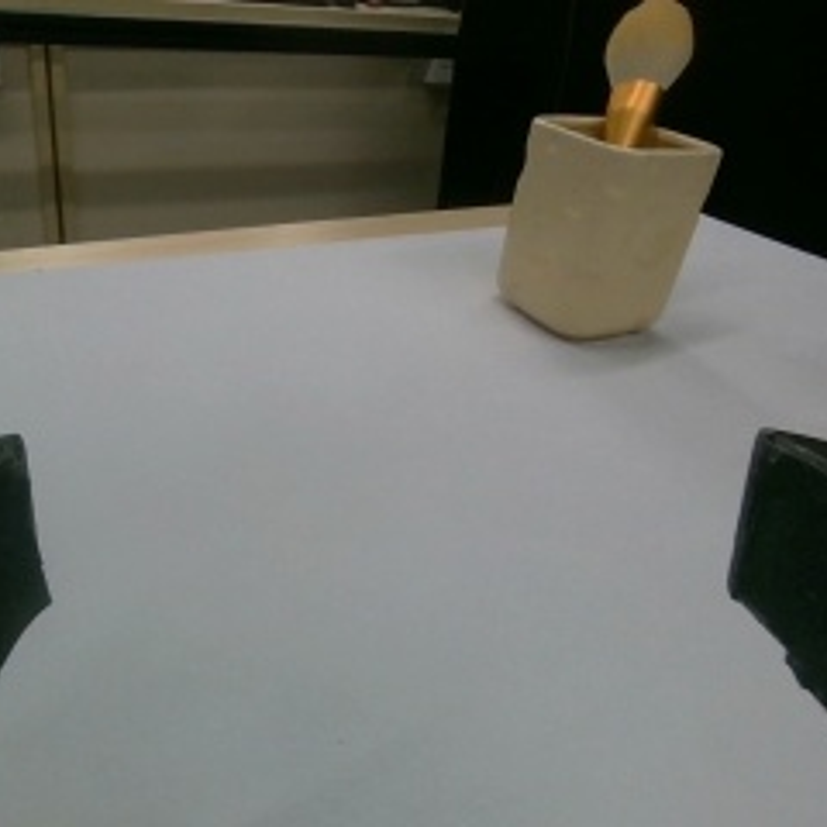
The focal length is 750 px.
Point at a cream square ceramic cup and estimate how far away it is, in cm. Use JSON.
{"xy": [608, 198], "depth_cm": 38.3}
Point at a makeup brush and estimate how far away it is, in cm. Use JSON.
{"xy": [652, 39], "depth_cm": 39.1}
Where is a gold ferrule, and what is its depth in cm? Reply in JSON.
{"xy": [632, 108], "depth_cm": 40.0}
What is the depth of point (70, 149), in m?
1.454
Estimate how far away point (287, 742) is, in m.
0.199
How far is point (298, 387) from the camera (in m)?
0.357
